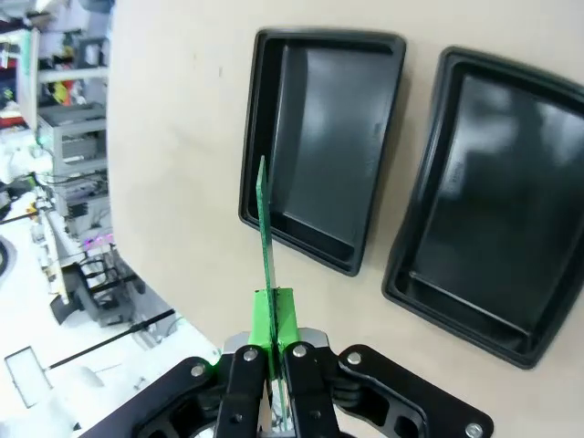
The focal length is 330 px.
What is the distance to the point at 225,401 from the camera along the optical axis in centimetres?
7.9

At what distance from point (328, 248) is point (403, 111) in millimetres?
130

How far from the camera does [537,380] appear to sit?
197 mm

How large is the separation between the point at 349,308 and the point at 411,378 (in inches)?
8.70

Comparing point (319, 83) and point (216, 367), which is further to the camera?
point (319, 83)

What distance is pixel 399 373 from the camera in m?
0.090

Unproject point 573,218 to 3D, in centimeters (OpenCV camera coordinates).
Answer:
(18.5, -0.5, 16.2)

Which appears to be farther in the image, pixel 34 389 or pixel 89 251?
pixel 89 251

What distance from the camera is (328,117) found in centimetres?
26.8

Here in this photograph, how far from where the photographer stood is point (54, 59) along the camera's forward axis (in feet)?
6.514

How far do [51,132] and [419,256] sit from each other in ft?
7.161

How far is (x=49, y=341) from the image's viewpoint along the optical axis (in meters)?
2.672

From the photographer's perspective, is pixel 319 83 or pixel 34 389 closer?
pixel 319 83

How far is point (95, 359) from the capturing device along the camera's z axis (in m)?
2.528

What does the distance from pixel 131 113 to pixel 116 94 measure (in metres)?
0.083

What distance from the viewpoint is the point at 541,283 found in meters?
0.185

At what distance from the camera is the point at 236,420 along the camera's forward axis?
74 mm

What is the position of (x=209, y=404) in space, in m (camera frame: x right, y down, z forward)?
(-0.026, 0.056, 0.090)

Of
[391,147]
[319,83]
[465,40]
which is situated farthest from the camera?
[319,83]

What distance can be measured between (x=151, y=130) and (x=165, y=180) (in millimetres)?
82

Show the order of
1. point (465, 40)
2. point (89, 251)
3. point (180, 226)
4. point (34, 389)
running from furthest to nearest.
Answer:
point (89, 251), point (34, 389), point (180, 226), point (465, 40)

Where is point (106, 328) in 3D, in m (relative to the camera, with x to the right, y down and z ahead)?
(-2.051, 1.113, 3.070)

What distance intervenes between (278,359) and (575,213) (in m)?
0.205
